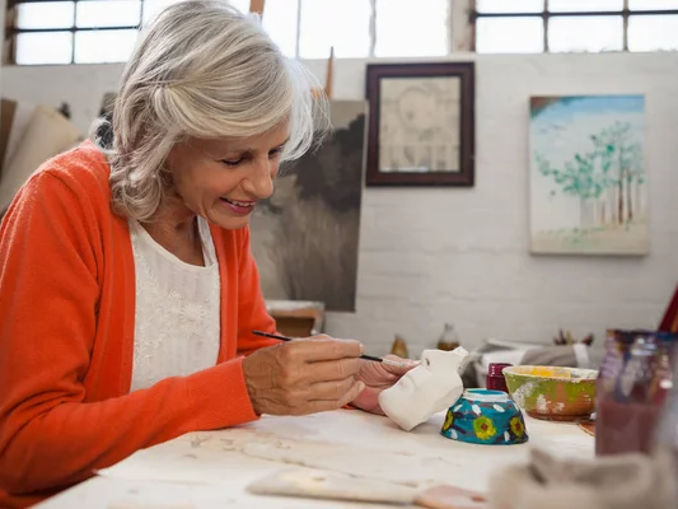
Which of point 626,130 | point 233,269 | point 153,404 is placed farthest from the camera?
point 626,130

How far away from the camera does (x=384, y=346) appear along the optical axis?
3483mm

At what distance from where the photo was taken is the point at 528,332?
341cm

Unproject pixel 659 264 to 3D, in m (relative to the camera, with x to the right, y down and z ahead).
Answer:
(1.43, 0.04, 3.32)

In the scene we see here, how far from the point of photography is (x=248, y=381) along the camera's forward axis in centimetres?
111

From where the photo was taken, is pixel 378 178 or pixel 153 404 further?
pixel 378 178

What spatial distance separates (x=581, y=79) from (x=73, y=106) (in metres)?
2.48

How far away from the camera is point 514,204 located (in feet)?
11.3

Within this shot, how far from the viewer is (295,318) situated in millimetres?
3087

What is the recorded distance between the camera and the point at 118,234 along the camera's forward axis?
4.08 feet

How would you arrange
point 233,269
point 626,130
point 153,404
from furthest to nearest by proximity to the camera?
point 626,130 → point 233,269 → point 153,404

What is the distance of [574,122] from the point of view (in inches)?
133

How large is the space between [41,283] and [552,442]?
30.8 inches

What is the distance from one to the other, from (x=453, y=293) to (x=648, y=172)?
102 centimetres

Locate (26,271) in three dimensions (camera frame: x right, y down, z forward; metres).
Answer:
(-0.46, 0.03, 1.11)

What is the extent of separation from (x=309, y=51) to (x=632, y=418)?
3.20 m

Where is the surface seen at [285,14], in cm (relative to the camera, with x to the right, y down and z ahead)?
(-27, -120, 376)

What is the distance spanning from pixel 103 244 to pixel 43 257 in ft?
0.37

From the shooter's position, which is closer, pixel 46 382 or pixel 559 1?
pixel 46 382

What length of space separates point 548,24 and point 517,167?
2.39 feet

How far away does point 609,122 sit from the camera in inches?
132

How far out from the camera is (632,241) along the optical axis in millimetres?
3315

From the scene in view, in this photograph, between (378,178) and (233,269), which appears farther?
(378,178)
